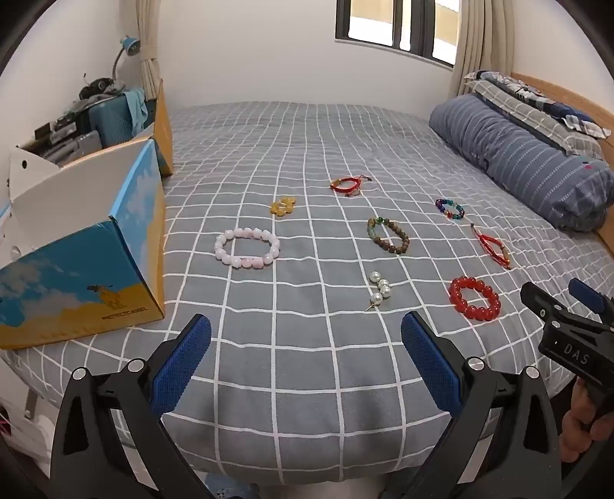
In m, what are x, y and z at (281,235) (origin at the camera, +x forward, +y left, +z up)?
(0.293, 0.030, 0.021)

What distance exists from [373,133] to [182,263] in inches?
34.65

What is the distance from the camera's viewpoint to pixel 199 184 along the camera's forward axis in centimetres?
39.4

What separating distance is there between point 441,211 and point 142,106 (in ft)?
4.39

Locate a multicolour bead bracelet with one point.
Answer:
[449,208]

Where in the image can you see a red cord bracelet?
(347, 184)

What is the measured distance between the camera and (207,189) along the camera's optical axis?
1.248 ft

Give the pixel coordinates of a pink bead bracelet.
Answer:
(246, 248)

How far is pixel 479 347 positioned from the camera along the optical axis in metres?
0.17

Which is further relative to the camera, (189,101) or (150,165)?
(189,101)

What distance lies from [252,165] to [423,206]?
0.36 metres

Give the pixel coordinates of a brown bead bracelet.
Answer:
[388,234]

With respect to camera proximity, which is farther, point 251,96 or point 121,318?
point 251,96

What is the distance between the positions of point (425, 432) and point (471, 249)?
27.3 centimetres

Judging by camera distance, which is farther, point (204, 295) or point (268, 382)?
point (204, 295)

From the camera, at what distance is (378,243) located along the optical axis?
0.29 metres

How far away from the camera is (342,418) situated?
0.14 meters

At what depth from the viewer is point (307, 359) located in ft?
0.57

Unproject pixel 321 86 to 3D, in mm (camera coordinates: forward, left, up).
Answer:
(1010, -85, 860)

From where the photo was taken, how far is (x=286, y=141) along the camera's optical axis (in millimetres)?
675

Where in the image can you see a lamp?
(127, 50)

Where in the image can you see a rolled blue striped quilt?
[526, 161]

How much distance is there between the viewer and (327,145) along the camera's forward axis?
0.66 metres
